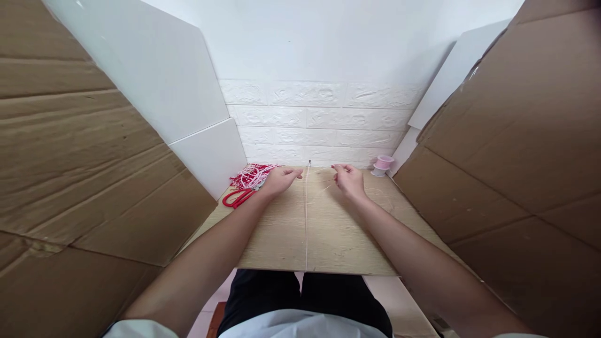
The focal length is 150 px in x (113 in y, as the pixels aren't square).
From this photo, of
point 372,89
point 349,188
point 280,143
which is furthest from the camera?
point 280,143

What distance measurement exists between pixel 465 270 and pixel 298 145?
0.489m

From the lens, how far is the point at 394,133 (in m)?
0.452

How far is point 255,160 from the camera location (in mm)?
566

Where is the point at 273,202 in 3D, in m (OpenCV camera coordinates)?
(-0.082, 0.119, 0.404)

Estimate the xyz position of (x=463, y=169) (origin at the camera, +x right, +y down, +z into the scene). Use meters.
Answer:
(0.302, 0.001, 0.279)

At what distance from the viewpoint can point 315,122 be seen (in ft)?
1.436

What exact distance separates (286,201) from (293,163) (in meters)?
0.216

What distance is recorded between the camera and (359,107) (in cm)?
40.1

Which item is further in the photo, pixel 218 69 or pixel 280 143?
pixel 280 143

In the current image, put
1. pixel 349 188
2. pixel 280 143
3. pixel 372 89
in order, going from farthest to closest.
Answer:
1. pixel 280 143
2. pixel 372 89
3. pixel 349 188

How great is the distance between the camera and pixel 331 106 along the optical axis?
40.1 centimetres

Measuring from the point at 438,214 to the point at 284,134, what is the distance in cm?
48.2

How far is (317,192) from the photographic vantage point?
431mm

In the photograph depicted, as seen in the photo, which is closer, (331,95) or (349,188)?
(349,188)

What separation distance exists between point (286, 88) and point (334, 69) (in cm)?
12.3

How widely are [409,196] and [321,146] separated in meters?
0.324

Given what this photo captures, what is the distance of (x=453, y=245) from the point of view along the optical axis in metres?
0.299

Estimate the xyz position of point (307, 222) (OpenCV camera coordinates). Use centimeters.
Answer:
(0.7, 16.6, 34.6)

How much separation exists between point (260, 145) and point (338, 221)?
0.394 metres

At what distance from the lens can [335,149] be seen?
0.507 m

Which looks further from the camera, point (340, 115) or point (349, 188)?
point (340, 115)

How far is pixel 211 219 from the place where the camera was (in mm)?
345
